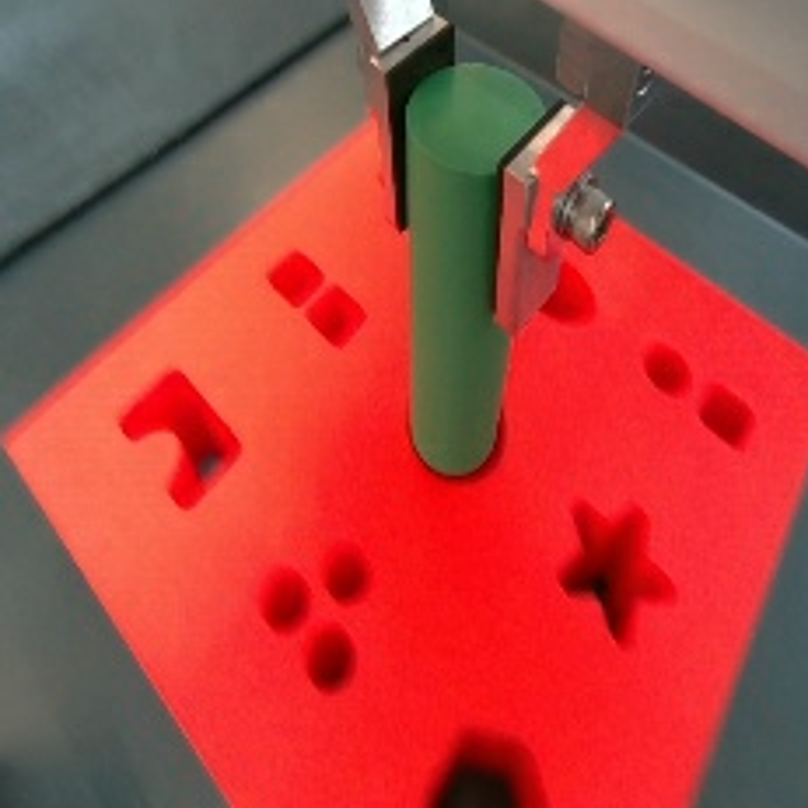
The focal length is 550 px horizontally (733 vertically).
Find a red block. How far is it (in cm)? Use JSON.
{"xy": [327, 620], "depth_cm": 16.9}
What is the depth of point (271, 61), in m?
0.385
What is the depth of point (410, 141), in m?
0.122
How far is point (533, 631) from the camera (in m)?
0.169
